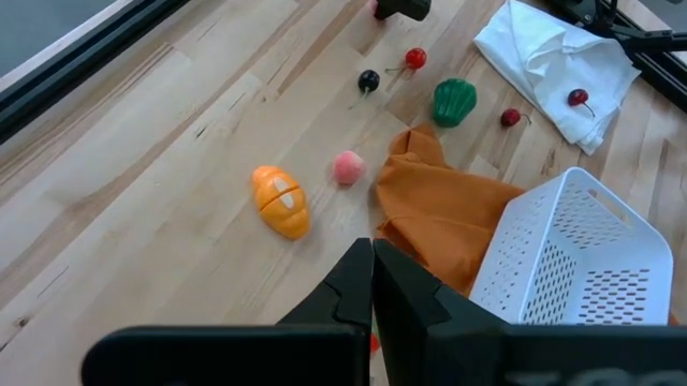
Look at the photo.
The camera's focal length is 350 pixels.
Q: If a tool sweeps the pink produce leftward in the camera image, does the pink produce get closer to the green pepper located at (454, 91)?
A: No
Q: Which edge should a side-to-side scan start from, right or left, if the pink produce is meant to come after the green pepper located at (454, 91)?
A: Right
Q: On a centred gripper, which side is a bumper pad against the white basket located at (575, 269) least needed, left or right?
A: Left
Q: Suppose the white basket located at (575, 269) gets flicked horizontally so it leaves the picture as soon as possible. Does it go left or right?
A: Right
